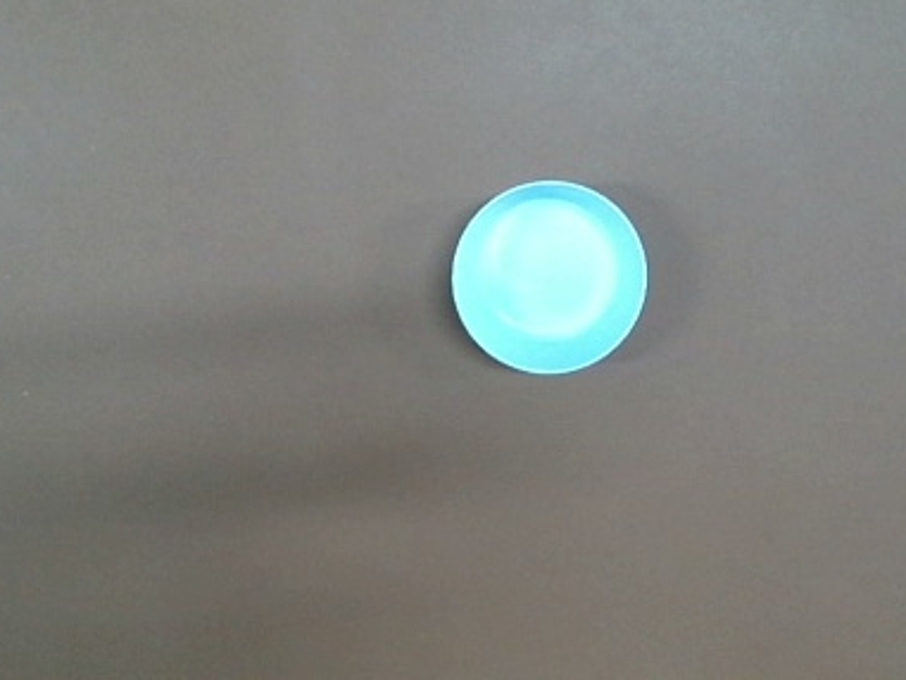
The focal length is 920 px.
[INFO] true width of the blue bowl: 12.2 cm
